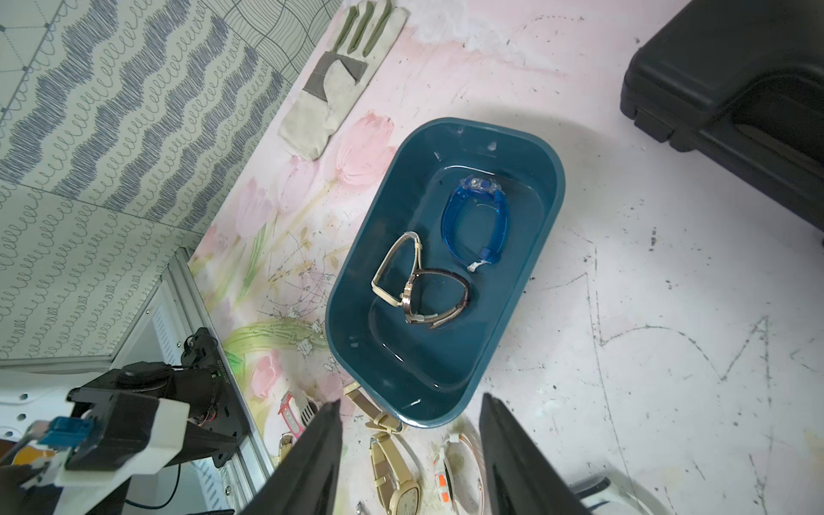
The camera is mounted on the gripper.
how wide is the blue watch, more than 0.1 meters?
no
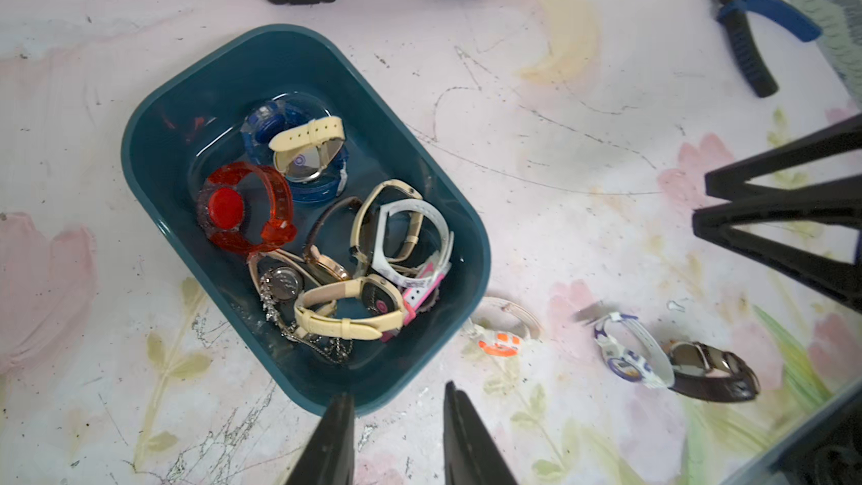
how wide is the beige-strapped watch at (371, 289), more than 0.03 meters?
yes
